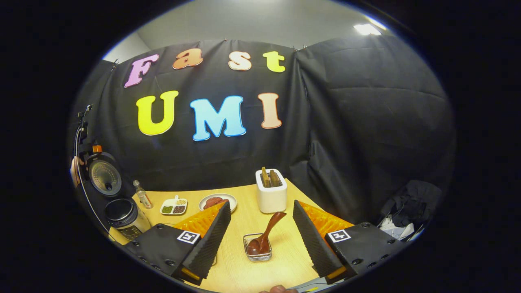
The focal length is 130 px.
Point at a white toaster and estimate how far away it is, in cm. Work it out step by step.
Location: (270, 195)
Endpoints: (257, 191), (287, 188)
Size in pixels = √((287 − 257)² + (191 − 188)²) = 30 px
Actual size ≈ 12.1 cm
Distance = focal length × actual size / size in pixels = 130 × 12.1 / 30 = 52.4 cm
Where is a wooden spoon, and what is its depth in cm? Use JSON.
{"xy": [264, 236], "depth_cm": 30.1}
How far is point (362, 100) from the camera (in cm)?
58.3
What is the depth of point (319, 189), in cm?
94.8
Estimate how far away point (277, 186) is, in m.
0.53
